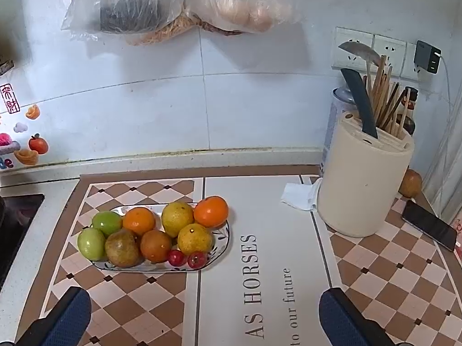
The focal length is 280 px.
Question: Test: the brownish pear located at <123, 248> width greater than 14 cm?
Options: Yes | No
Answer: No

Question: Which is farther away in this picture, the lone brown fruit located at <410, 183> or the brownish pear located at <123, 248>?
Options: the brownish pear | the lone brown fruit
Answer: the lone brown fruit

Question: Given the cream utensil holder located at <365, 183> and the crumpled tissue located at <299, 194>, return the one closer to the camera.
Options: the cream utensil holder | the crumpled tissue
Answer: the cream utensil holder

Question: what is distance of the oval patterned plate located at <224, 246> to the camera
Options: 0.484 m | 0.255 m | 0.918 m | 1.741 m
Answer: 0.484 m

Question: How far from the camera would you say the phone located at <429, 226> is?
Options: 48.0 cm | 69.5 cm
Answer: 48.0 cm

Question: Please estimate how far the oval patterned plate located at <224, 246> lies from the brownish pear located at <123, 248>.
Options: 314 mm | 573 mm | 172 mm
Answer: 172 mm

